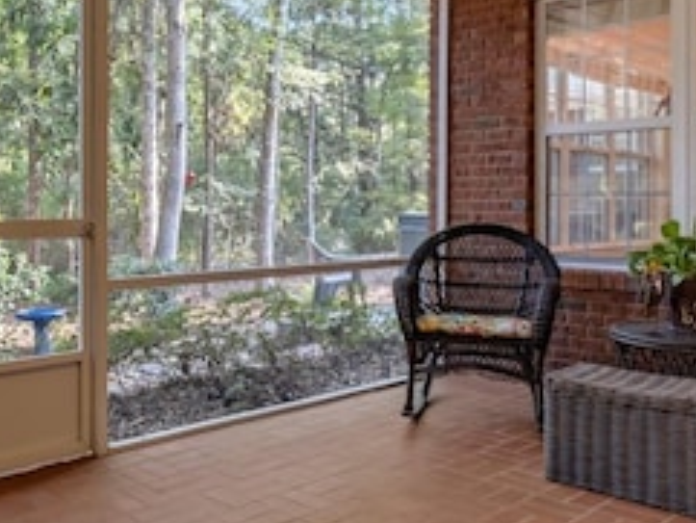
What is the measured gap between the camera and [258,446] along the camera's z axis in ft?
12.2

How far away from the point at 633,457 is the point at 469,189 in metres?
2.51

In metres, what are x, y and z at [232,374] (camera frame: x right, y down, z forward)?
(-0.69, 0.64, 4.73)

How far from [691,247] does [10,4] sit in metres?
2.98

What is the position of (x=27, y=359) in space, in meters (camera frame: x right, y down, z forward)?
(-1.34, 0.41, 3.31)

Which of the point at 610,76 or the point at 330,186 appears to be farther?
the point at 330,186

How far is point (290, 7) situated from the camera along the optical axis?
6329 millimetres

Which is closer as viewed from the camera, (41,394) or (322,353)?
(41,394)

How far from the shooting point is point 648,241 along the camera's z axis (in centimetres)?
488

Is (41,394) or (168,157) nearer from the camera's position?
(41,394)

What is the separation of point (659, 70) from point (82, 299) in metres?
3.38

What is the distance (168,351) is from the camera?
4.41m

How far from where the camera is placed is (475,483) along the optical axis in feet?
11.1

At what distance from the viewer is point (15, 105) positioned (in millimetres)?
3211

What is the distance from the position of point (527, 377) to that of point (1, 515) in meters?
2.55

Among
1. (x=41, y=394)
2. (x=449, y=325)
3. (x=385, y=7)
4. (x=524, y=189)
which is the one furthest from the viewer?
(x=385, y=7)

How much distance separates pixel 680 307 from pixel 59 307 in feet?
8.58

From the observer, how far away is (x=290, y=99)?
6278 millimetres

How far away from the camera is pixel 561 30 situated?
16.9 ft

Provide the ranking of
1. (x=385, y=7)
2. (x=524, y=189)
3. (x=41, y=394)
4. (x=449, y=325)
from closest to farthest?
(x=41, y=394)
(x=449, y=325)
(x=524, y=189)
(x=385, y=7)

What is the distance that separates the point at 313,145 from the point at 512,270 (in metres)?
1.90

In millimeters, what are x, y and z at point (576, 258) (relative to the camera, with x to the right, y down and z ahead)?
(1326, -31, 5158)

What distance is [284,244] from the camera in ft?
18.4
